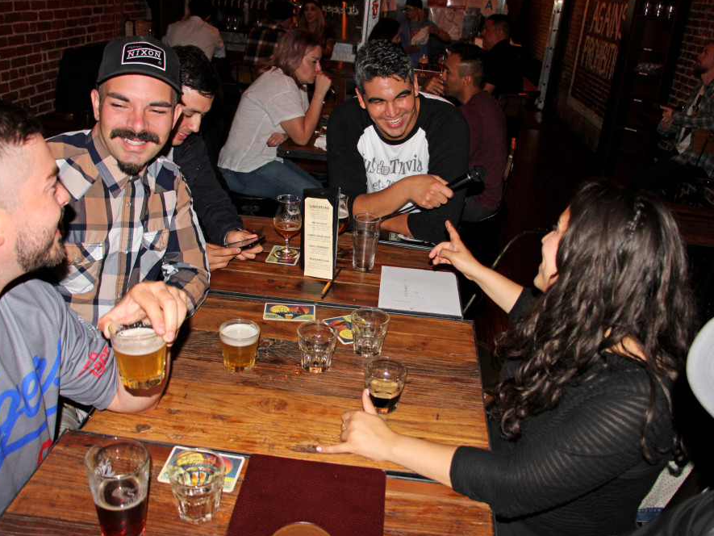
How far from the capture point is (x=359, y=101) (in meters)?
2.75

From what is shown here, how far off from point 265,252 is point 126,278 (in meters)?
0.53

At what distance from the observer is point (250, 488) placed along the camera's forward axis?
1.10 meters

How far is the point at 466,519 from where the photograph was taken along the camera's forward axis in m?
1.09

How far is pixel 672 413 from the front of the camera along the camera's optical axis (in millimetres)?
1130

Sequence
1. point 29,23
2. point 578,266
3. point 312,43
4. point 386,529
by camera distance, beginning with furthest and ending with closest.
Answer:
point 29,23 → point 312,43 → point 578,266 → point 386,529

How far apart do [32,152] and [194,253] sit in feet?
2.44

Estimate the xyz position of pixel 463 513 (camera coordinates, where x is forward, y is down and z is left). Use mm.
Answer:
(1102, 514, -223)

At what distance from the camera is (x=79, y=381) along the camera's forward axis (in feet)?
4.30

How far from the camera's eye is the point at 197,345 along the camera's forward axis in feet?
5.15

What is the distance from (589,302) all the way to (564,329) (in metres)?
0.09

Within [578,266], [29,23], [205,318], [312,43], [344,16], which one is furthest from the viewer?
[344,16]

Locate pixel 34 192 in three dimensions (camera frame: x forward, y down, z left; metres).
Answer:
(1.19, -0.16, 0.70)

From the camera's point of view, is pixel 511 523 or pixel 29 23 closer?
pixel 511 523

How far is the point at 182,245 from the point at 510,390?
4.01 ft

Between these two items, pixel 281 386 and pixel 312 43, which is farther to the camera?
pixel 312 43

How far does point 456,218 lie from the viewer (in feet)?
8.54

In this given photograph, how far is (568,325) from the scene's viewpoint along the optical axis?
4.10 feet

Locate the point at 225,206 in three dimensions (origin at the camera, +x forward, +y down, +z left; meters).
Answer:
(2.51, -0.29, 0.61)

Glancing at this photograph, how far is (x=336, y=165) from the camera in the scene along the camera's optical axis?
2.79m

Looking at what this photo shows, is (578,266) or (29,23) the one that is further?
(29,23)

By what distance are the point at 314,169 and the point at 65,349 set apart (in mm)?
3646

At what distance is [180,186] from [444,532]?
150 cm
